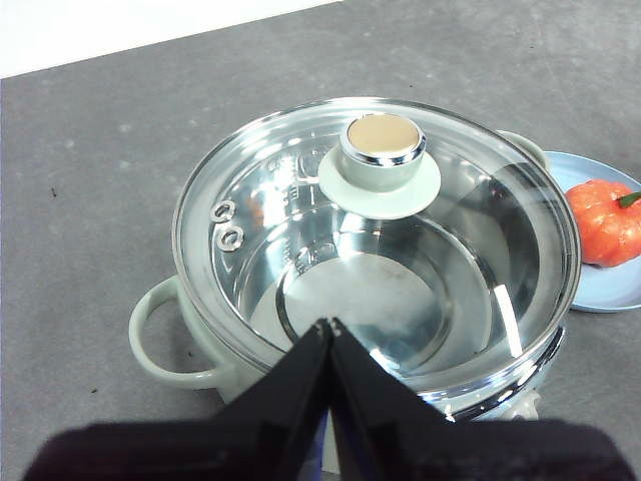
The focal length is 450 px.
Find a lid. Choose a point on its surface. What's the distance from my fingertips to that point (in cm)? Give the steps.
Where the fingertips would meet: pixel (327, 333), depth ≈ 13.3 cm
Lid: pixel (453, 288), depth ≈ 35.6 cm
Ahead = object depth − fingertip depth = 35.6 − 13.3 = 22.3 cm
Right of the fingertips ≈ 9.8 cm
Down from the fingertips ≈ 1.0 cm
Distance = √(ahead² + right² + down²) = √(22.3² + 9.8² + 1.0²) = 24.4 cm
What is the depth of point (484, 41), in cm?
70.5
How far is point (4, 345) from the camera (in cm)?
37.4
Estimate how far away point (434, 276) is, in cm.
37.3
